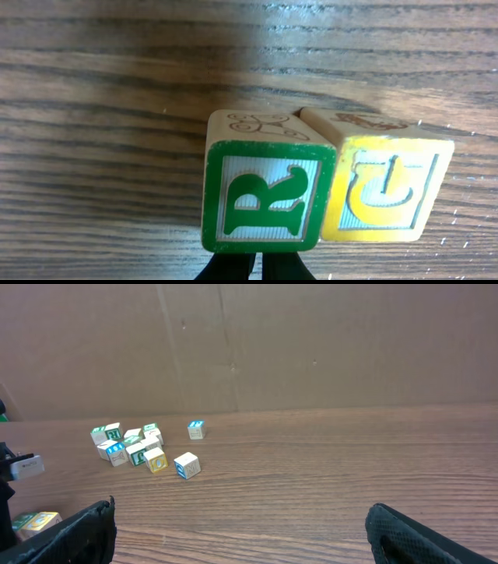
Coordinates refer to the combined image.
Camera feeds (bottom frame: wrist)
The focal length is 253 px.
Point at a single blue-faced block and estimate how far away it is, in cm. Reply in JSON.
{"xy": [187, 464], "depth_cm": 41.3}
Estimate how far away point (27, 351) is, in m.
0.73
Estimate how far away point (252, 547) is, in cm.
28.9
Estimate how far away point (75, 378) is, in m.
0.73
